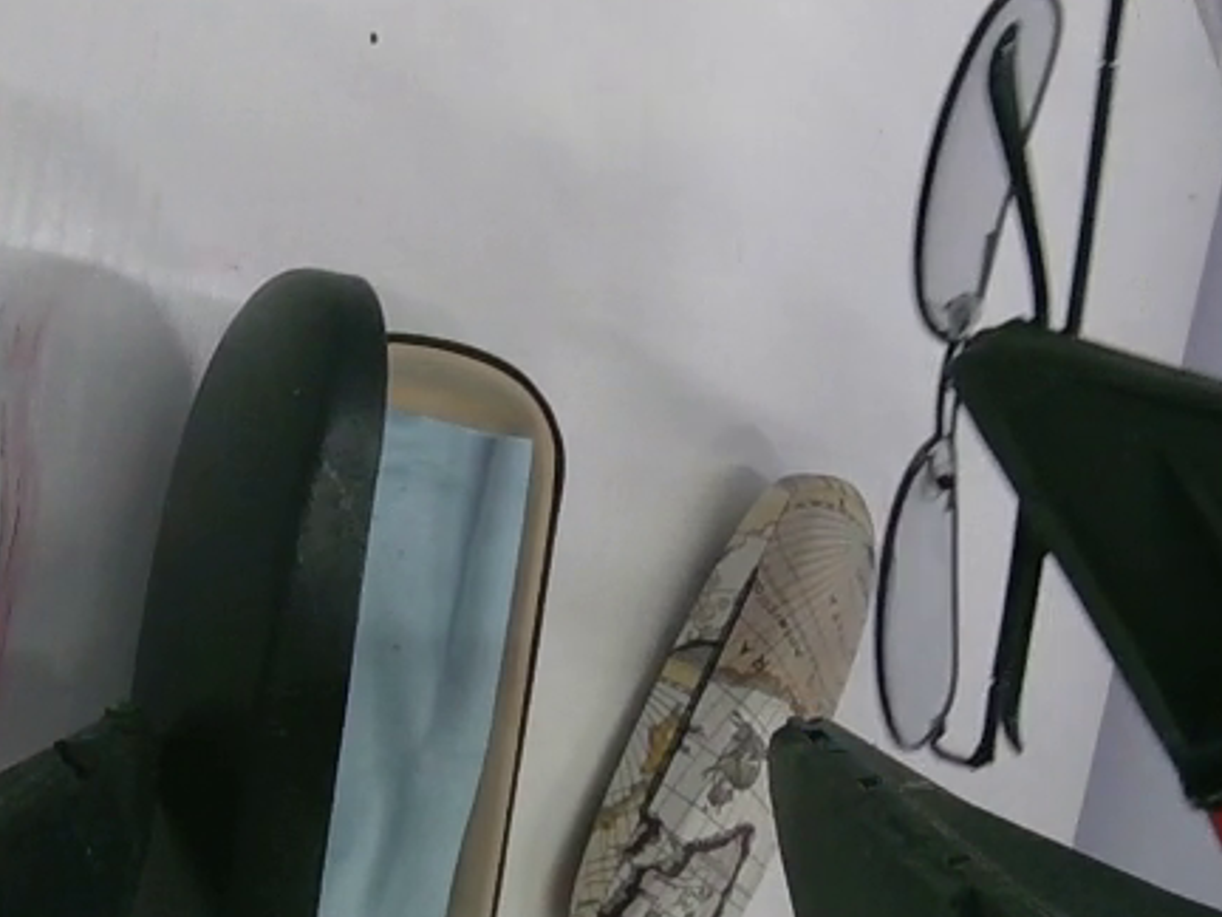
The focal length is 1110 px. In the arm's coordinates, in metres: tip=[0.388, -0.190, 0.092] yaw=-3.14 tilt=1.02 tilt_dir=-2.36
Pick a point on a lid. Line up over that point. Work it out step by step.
Lid: pixel (244, 660)
Where the gripper would land: (164, 649)
Gap right in the image ≈ -0.025 m (as if seen from straight overhead; perspective puts the point's pixel right of the landing spot)
Gap up in the image ≈ 0.014 m
Image right, in the arm's axes = (cos(yaw), sin(yaw)) = (cos(-3.14), sin(-3.14)) = (-1.000, -0.002)
Image up, in the arm's axes = (-sin(yaw), cos(yaw)) = (0.002, -1.000)
Move = gap right × image right + gap up × image up = -0.025 × (-1.000, -0.002) + 0.014 × (0.002, -1.000) = (0.025, -0.014) m
Target = tip + move = (0.388, -0.190) + (0.025, -0.014) = (0.413, -0.204) m
Distance to move = √(0.025² + (-0.014)²) = 0.029 m
Lined up to begin with (within 0.02 m)? 0.029 ≥ 0.02, so no
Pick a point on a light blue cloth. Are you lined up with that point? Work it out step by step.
Light blue cloth: pixel (454, 491)
Where the gripper would land: (164, 649)
Gap right in the image ≈ 0.048 m
Gap up in the image ≈ 0.025 m
Image right, in the arm's axes = (cos(yaw), sin(yaw)) = (cos(-3.14), sin(-3.14)) = (-1.000, -0.002)
Image up, in the arm's axes = (-sin(yaw), cos(yaw)) = (0.002, -1.000)
Move = gap right × image right + gap up × image up = 0.048 × (-1.000, -0.002) + 0.025 × (0.002, -1.000) = (-0.048, -0.025) m
Target = tip + move = (0.388, -0.190) + (-0.048, -0.025) = (0.340, -0.215) m
Distance to move = √((-0.048)² + (-0.025)²) = 0.054 m
Lined up (within 0.02 m)? 0.054 ≥ 0.02, so no
